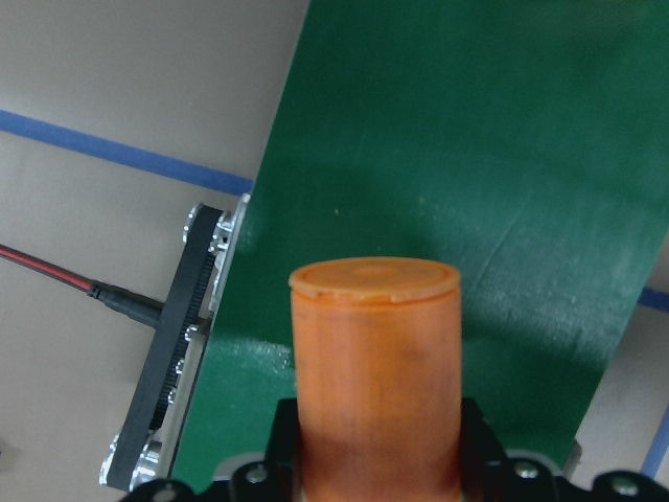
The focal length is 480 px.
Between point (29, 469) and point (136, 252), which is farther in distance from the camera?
point (29, 469)

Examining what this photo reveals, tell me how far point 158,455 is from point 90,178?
13.9cm

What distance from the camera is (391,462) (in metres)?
0.128

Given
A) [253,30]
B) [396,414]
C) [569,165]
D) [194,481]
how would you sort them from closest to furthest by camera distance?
[396,414] < [569,165] < [194,481] < [253,30]

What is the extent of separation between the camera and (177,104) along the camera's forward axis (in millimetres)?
238

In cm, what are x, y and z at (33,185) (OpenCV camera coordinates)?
(-15.4, -3.4, 24.5)

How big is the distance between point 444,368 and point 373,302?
0.029m

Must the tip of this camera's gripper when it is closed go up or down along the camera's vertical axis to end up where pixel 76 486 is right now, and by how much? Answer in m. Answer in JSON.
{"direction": "down", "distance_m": 0.076}

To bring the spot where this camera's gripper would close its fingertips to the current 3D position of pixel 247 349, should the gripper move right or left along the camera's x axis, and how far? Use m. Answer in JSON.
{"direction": "left", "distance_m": 0.047}

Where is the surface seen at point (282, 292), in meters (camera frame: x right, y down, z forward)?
(-0.020, 0.015, 0.181)

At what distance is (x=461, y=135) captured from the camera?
172mm

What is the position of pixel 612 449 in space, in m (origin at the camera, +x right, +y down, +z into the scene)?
(0.153, 0.110, 0.270)

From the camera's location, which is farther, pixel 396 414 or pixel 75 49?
pixel 75 49

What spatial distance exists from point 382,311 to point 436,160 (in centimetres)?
7.3

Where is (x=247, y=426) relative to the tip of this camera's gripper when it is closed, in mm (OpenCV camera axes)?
(-48, 10, 29)

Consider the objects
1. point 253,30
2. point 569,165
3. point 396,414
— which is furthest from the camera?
point 253,30

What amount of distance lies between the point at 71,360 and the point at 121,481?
0.093 metres

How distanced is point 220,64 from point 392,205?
123mm

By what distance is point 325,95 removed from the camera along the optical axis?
0.558 feet

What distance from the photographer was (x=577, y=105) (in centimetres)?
17.0

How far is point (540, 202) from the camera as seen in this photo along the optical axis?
0.572ft

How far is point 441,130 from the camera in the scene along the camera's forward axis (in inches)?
6.75

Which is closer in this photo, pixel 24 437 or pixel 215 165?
pixel 215 165

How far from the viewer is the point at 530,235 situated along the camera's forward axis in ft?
0.578

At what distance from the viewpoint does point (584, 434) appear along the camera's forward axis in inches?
10.58

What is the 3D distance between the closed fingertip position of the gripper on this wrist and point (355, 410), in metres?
0.038

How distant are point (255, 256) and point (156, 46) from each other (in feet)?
0.422
